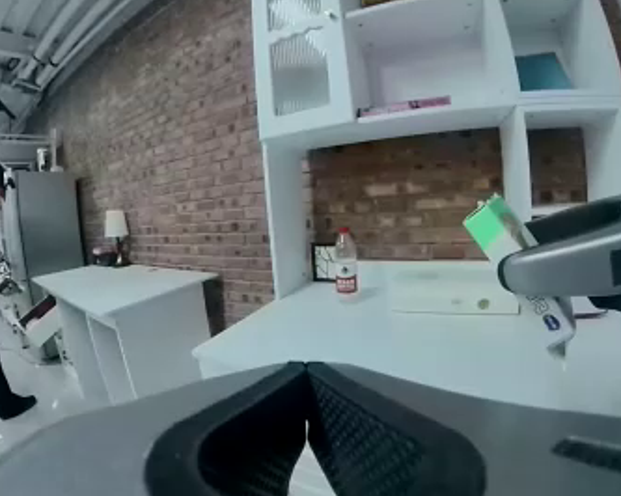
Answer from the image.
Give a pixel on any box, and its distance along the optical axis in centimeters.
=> (500, 226), 15.8 centimetres
